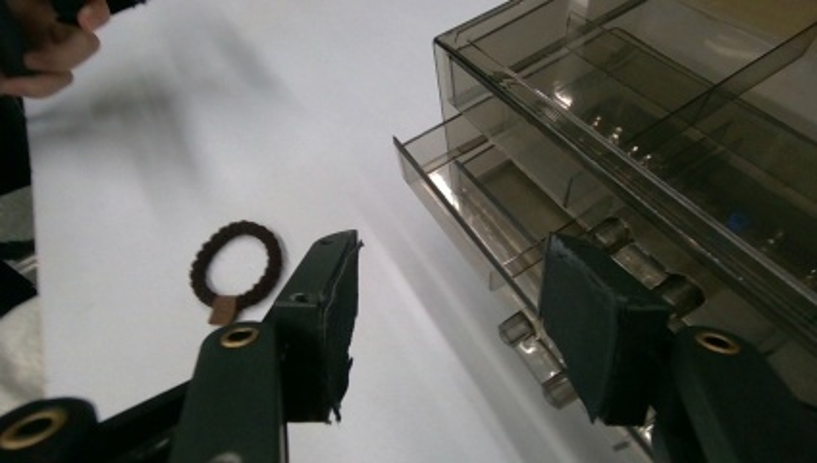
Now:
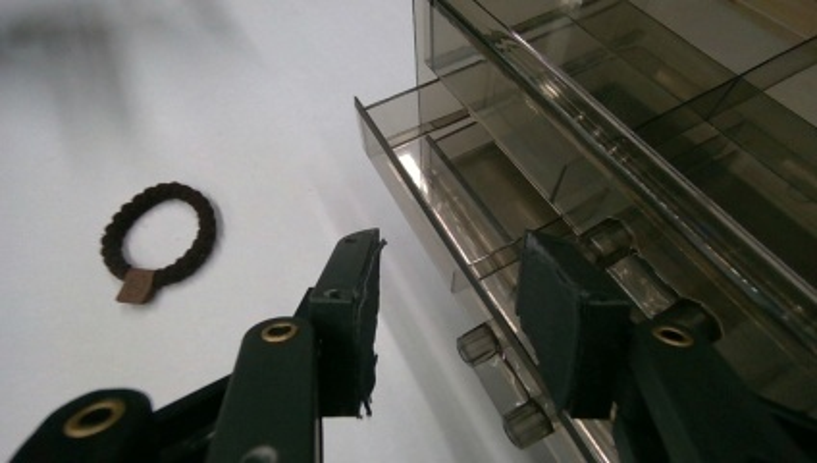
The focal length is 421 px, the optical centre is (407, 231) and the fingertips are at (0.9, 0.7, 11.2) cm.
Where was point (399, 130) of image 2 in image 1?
[432, 158]
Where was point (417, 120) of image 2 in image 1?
[445, 148]
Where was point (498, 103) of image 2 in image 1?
[512, 126]
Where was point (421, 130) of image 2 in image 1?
[449, 156]
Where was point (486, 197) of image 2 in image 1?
[511, 207]
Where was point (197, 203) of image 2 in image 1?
[263, 236]
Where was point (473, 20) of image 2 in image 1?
[479, 65]
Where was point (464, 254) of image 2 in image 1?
[497, 257]
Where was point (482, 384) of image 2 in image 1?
[524, 366]
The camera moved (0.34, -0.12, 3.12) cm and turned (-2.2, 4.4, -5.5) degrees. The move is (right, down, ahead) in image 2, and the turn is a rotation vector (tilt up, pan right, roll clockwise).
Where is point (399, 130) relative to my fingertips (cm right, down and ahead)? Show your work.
Same point in image 1: (432, 158)
Lens distortion: small
With the camera's turn undone = (432, 158) rotated by (2.2, -4.4, 5.5) degrees = (407, 143)
Disparity in y = 143 - 130 = 13 px
Pixels from centre = 143 - 231 = -88 px
Depth = (focal length * move down - pixels from centre * move ahead) / disparity = (421 * (-0.12) - (-88) * 3.12) / 13 = (-50.52 - (-274.56)) / 13 = 224.04 / 13 = 17.2 cm
Right of the camera = (x - centre x) * depth / focal length = (399 - 407) * 17.2 / 421 = -0.3 cm
Down from the camera = (y - centre y) * depth / focal length = (130 - 231) * 17.2 / 421 = -4.1 cm
From the fingertips = (right, down, depth) - fingertips = (-0.3, -4.1, 17.2) - (0.9, 0.7, 11.2) = (-1.2, -4.8, 6.0) cm
Between the fingers? no
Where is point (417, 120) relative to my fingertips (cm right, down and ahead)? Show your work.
Same point in image 1: (445, 148)
Lens distortion: small
With the camera's turn undone = (445, 148) rotated by (2.2, -4.4, 5.5) degrees = (421, 134)
Disparity in y = 134 - 120 = 14 px
Pixels from centre = 134 - 231 = -97 px
Depth = (focal length * move down - pixels from centre * move ahead) / disparity = (421 * (-0.12) - (-97) * 3.12) / 14 = (-50.52 - (-302.64)) / 14 = 252.12 / 14 = 18.0 cm
Right of the camera = (x - centre x) * depth / focal length = (417 - 407) * 18.0 / 421 = 0.4 cm
Down from the camera = (y - centre y) * depth / focal length = (120 - 231) * 18.0 / 421 = -4.7 cm
From the fingertips = (right, down, depth) - fingertips = (0.4, -4.7, 18.0) - (0.9, 0.7, 11.2) = (-0.5, -5.4, 6.8) cm
Between the fingers? no
